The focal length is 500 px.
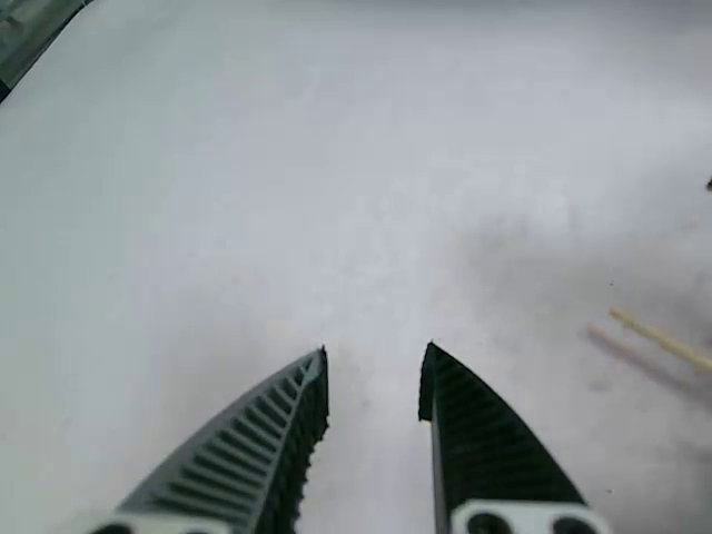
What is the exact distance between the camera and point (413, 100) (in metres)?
0.313

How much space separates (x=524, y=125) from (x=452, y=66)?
2.91 inches

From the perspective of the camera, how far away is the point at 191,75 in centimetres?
39.1

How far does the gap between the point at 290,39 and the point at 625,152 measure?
0.843ft

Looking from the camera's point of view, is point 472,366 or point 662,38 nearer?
point 472,366

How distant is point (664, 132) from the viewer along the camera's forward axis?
254mm

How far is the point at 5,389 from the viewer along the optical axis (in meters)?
0.261

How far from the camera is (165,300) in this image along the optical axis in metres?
0.269

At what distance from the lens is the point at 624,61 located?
29.0cm

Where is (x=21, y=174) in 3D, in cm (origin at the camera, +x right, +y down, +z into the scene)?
(-24.6, -6.9, 36.9)

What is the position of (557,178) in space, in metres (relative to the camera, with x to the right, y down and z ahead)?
(0.101, -0.045, 0.254)

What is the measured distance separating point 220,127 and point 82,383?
0.185m

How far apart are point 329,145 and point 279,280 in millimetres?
99

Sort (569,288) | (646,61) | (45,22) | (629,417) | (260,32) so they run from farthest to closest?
(45,22) → (260,32) → (646,61) → (569,288) → (629,417)

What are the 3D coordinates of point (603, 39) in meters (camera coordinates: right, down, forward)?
(0.149, -0.138, 0.304)

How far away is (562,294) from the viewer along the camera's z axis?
218mm

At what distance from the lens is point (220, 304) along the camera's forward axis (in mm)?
259

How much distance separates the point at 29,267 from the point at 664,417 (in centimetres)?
34.1

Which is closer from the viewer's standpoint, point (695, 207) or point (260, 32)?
point (695, 207)

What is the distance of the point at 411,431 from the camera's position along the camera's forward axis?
20.0 cm

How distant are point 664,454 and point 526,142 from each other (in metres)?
0.164

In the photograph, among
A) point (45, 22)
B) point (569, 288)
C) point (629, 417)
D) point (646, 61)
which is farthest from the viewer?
point (45, 22)

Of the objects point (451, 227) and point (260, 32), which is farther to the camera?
point (260, 32)
